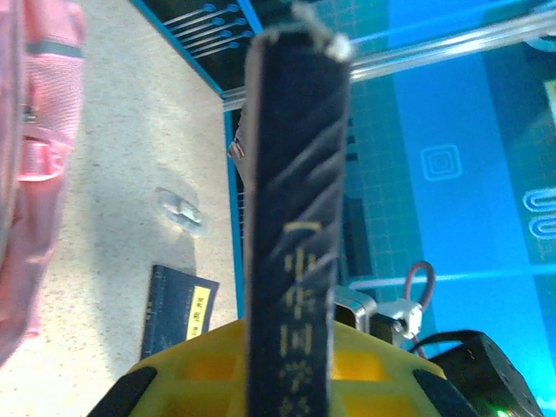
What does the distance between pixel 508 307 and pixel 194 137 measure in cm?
69.5

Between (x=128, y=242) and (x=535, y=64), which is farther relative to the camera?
(x=535, y=64)

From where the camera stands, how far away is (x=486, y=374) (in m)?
0.224

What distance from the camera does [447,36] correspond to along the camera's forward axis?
0.741 meters

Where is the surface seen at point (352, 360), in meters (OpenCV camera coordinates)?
(0.015, 0.032, 0.070)

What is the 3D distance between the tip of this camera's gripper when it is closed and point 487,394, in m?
0.208

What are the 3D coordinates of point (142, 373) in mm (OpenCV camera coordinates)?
(-25, 30, 61)

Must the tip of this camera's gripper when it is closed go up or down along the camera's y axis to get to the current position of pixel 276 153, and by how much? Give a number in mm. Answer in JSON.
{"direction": "up", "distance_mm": 41}

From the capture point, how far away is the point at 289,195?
0.045 m

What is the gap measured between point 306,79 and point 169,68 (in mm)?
647

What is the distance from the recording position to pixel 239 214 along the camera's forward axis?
824 mm

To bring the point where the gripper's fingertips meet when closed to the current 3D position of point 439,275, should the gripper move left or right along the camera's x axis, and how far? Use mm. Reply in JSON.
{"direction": "right", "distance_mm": 333}

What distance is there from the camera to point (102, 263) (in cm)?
39.3

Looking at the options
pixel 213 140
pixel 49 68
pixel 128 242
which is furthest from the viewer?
pixel 213 140

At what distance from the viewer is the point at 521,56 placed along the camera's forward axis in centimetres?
71.3

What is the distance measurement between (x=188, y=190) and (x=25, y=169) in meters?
0.343

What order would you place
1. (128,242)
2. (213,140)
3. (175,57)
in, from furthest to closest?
(213,140) → (175,57) → (128,242)

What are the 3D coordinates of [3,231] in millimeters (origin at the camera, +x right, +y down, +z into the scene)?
(-201, 17, 245)

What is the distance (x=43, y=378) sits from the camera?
0.307 meters

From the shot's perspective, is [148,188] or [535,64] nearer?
[148,188]

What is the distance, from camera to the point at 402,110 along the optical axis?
0.775m

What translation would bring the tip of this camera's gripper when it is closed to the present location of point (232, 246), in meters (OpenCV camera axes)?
(-0.104, 0.052, 0.670)

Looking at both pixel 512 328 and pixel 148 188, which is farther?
pixel 512 328

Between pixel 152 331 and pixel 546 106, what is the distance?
0.838 metres

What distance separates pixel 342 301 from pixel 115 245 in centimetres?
31.7

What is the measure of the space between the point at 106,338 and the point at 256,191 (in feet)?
1.368

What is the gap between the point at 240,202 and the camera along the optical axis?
845mm
